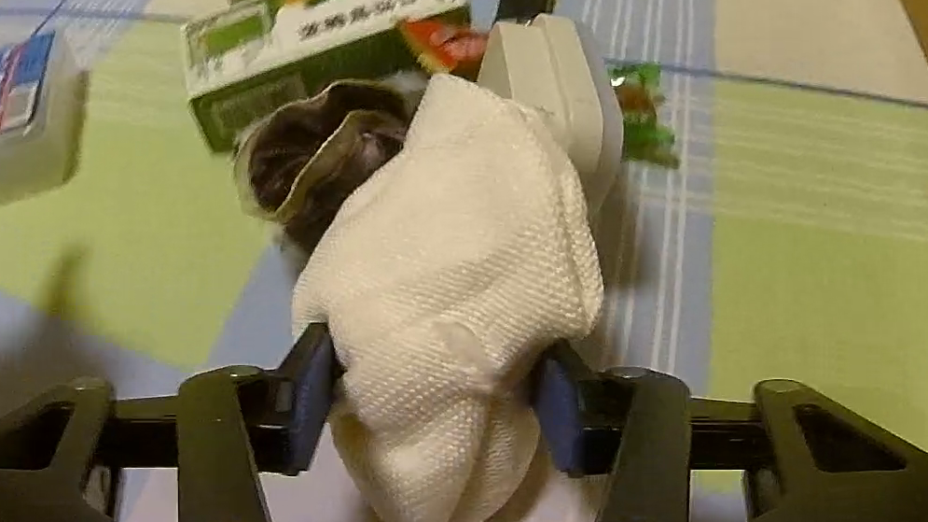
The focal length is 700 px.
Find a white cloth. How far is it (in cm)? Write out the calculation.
Location: (457, 263)
Endpoints: (360, 490), (533, 112)
Size in the image = √((533 - 360)² + (490 - 112)²) = 416 px
Real size ≈ 8.3 cm
Depth = focal length · real size / size in the image = 700 · 8.3 / 416 = 14.0 cm
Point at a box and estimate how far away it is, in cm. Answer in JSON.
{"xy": [275, 49], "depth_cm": 26.3}
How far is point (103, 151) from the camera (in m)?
0.279
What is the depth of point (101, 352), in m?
0.209
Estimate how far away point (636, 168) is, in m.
0.242
